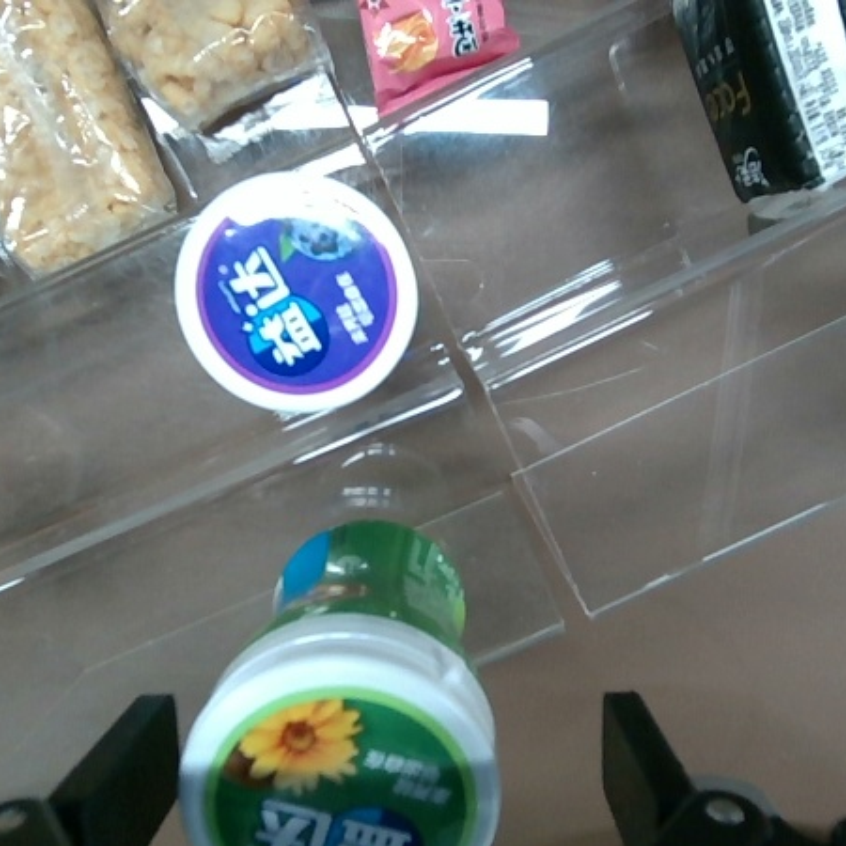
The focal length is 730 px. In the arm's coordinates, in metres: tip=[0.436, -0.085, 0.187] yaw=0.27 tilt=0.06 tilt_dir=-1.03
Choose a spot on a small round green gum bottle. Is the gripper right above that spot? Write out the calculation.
Small round green gum bottle: at (343, 771)
Going straight down, the gripper lands at: (397, 701)
Gap right in the image ≈ -0.006 m
Gap up in the image ≈ 0.007 m (measured in the arm's xy plane; from this camera angle, the point appears below the landing spot)
Image right, in the arm's axes = (cos(yaw), sin(yaw)) = (cos(0.27), sin(0.27)) = (0.964, 0.267)
Image up, in the arm's axes = (-sin(yaw), cos(yaw)) = (-0.267, 0.964)
Move = gap right × image right + gap up × image up = -0.006 × (0.964, 0.267) + 0.007 × (-0.267, 0.964) = (-0.008, 0.005) m
New position = tip + move = (0.436, -0.085) + (-0.008, 0.005) = (0.428, -0.080) m
Length of the move = √((-0.008)² + 0.005²) = 0.009 m
Lined up (within 0.02 m)? 0.009 < 0.02, so yes
